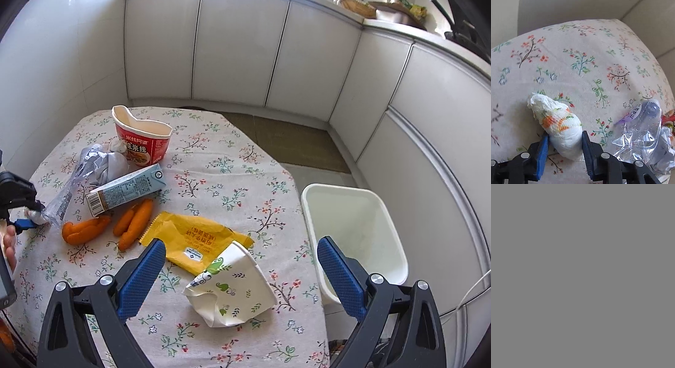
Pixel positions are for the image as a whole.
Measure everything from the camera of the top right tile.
line length the floral tablecloth located at 491,89 to the crumpled tissue wad located at 560,126 (mm): 94
width across the crumpled tissue wad located at 560,126 (mm): 33
the floral tablecloth located at 491,89 camera range (mm): 116
depth at the crumpled tissue wad located at 560,126 (mm): 103
